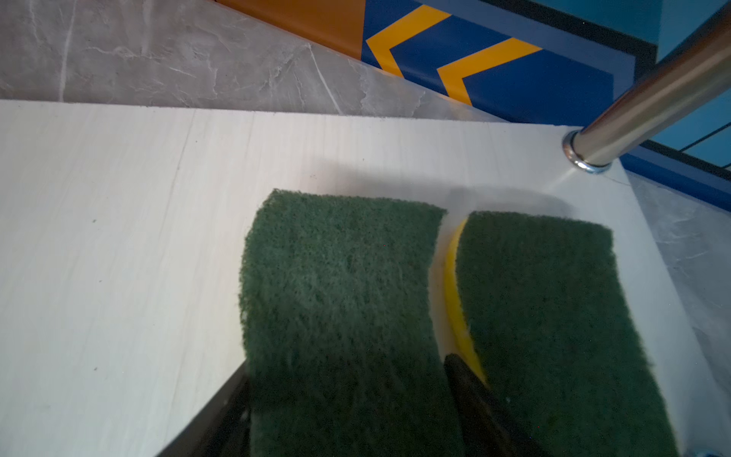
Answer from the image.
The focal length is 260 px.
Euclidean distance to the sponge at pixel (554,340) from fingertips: 7 centimetres
